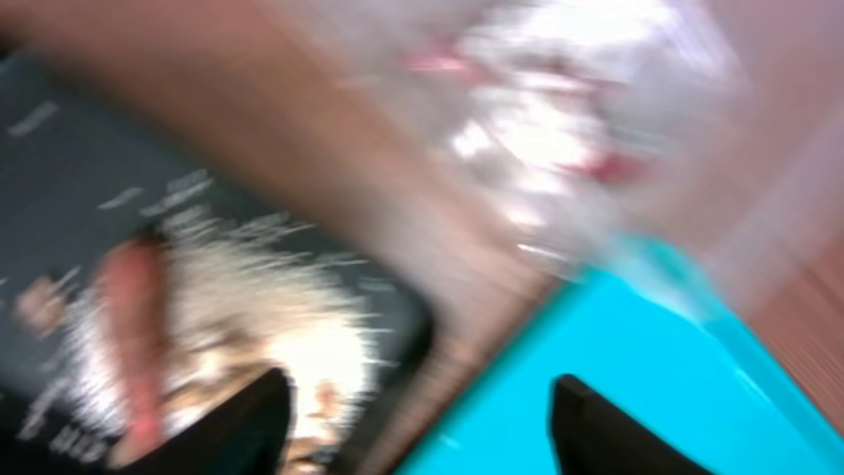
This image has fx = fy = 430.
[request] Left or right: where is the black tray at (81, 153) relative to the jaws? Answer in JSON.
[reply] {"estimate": "left"}
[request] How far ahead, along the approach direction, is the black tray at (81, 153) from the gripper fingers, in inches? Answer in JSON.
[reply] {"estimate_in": 5.5}
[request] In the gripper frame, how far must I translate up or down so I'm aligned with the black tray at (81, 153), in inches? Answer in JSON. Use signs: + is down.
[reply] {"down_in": -0.7}
